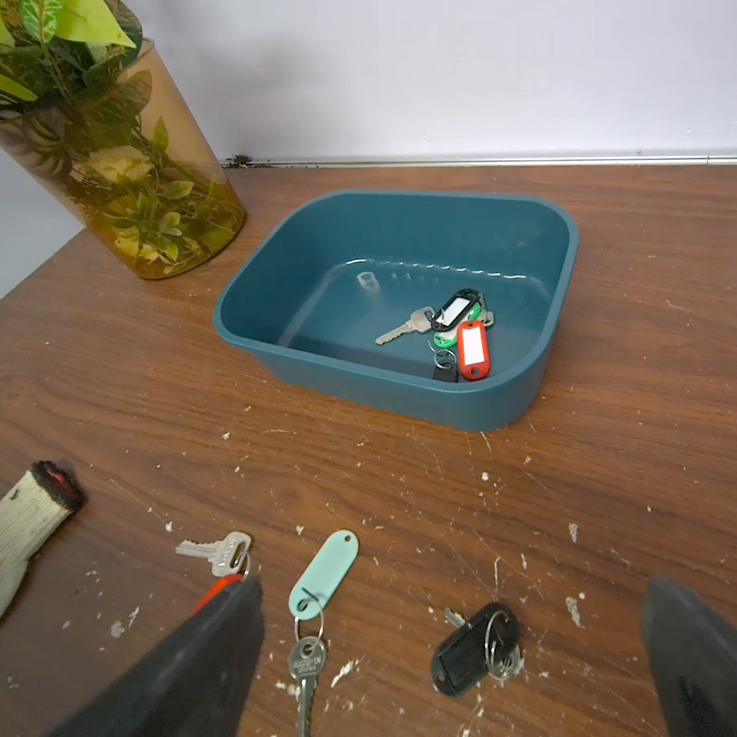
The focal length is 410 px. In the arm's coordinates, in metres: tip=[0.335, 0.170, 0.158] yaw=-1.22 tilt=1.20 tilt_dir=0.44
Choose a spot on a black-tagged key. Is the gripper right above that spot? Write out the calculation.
Black-tagged key: at (470, 652)
Spot straight below the gripper: (500, 687)
Gap right in the image ≈ -0.013 m
Gap up in the image ≈ 0.013 m
Image right, in the arm's axes = (cos(yaw), sin(yaw)) = (cos(-1.22), sin(-1.22)) = (0.344, -0.939)
Image up, in the arm's axes = (-sin(yaw), cos(yaw)) = (0.939, 0.344)
Move = gap right × image right + gap up × image up = -0.013 × (0.344, -0.939) + 0.013 × (0.939, 0.344) = (0.008, 0.017) m
Goal = tip + move = (0.335, 0.170) + (0.008, 0.017) = (0.343, 0.187) m
Length of the move = √(0.008² + 0.017²) = 0.019 m
Lined up (within 0.02 m)? 0.019 < 0.02, so yes
